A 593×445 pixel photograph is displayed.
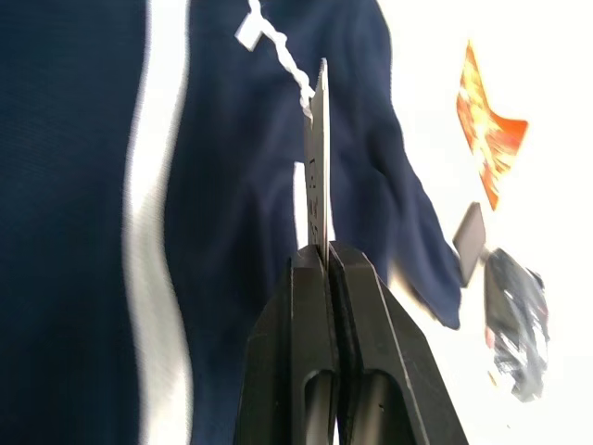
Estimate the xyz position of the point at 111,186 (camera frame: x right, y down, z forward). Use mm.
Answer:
(-58, -12, 117)

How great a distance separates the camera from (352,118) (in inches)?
9.29

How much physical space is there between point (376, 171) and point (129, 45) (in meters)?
0.165

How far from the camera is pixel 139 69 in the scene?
13.1cm

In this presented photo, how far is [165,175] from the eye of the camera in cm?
13.2

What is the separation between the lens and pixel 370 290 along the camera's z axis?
69mm

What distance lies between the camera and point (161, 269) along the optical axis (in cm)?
12.6

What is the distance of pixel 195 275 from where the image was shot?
134mm

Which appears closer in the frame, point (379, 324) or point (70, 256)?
point (379, 324)

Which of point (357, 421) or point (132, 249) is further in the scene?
point (132, 249)

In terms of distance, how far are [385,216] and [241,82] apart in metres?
0.120

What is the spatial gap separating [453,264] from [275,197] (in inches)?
9.89

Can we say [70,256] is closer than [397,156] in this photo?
Yes

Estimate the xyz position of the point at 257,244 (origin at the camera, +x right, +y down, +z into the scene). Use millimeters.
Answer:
(-15, 9, 159)

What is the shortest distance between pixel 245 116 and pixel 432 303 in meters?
0.247

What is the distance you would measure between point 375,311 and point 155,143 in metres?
0.101

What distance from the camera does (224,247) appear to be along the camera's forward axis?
145 mm

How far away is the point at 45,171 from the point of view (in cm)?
10.3

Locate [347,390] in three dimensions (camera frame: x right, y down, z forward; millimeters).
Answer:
(9, 28, 61)

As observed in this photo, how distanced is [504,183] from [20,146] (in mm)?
729

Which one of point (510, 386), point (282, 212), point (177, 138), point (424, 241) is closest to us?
point (177, 138)

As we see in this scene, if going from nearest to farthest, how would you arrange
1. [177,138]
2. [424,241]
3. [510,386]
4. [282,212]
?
[177,138], [282,212], [424,241], [510,386]

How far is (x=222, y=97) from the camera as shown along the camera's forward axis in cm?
15.9
